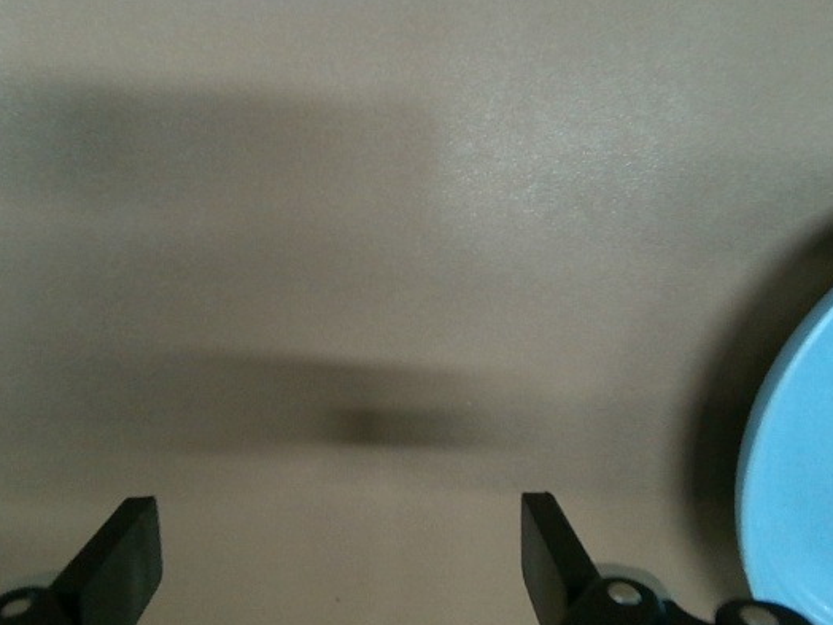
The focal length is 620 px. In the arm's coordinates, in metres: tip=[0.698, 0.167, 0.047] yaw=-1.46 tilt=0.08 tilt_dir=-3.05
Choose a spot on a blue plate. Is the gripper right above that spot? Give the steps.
Blue plate: at (811, 501)
Going straight down, the gripper lands at: (349, 423)
Error right in the picture ~ 0.163 m
Error up in the picture ~ -0.030 m
Picture right, in the arm's axes = (cos(yaw), sin(yaw)) = (cos(-1.46), sin(-1.46)) = (0.111, -0.994)
Picture up, in the arm's axes = (-sin(yaw), cos(yaw)) = (0.994, 0.111)
Move = error right * picture right + error up * picture up = 0.163 * (0.111, -0.994) + (-0.030) * (0.994, 0.111) = (-0.012, -0.165) m
New position = tip + move = (0.698, 0.167) + (-0.012, -0.165) = (0.686, 0.002) m
Length of the move = sqrt((-0.012)**2 + (-0.165)**2) = 0.165 m
Lined up (within 0.02 m)? 0.165 >= 0.02, so no
